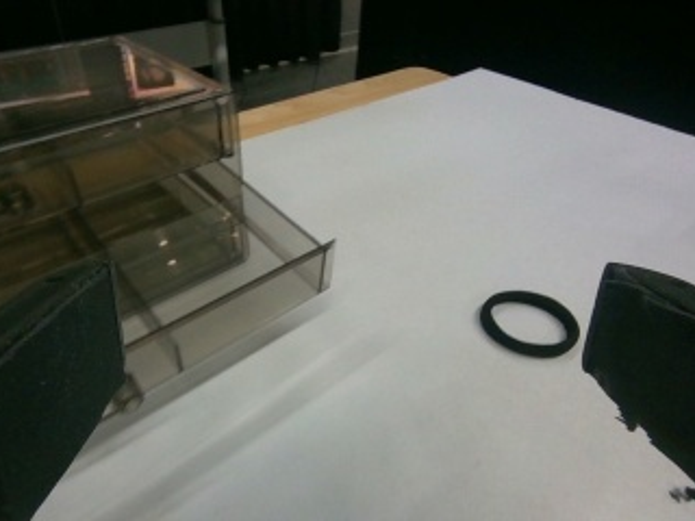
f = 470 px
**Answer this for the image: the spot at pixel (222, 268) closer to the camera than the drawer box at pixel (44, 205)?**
nope

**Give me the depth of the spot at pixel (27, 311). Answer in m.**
0.065 metres

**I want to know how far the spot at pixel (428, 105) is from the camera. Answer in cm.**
49.3 centimetres

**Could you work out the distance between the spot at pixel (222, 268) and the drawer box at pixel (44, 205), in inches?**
4.1 inches

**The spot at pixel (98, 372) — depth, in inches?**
3.0 inches

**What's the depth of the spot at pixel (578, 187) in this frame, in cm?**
38.2 centimetres

